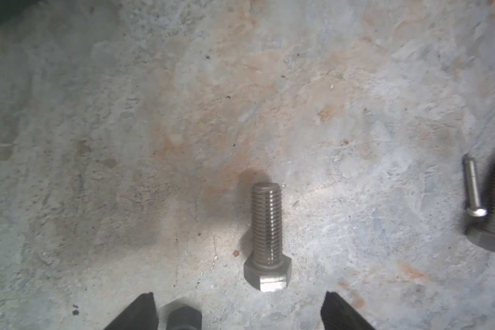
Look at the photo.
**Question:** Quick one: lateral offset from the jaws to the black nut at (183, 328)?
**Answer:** I'd say 0.032 metres left.

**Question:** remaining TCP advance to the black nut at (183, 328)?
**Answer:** Something like 0.016 metres.

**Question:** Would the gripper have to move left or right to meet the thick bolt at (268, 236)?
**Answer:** Confirmed: right.

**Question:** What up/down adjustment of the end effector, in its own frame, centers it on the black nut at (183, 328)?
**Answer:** Moving 0.043 metres down aligns it.

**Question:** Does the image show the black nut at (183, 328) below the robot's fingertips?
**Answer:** Yes.

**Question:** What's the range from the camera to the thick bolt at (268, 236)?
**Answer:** Estimated at 0.109 metres.

